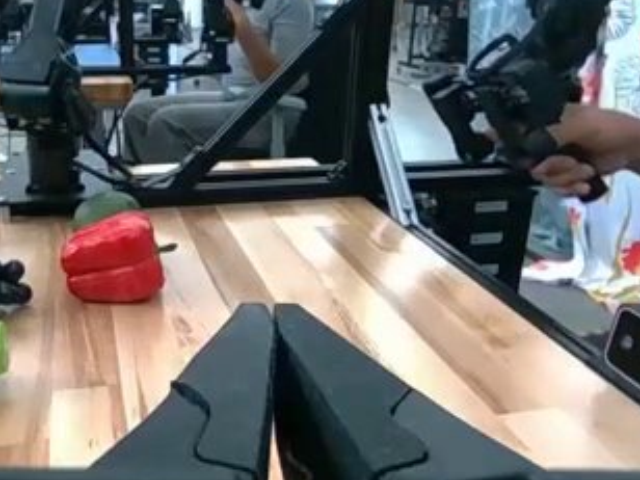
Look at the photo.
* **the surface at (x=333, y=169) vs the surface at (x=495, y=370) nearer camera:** surface at (x=495, y=370)
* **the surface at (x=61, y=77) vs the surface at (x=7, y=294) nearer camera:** surface at (x=7, y=294)
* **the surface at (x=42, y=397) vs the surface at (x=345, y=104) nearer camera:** surface at (x=42, y=397)
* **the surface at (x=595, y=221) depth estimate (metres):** 2.612
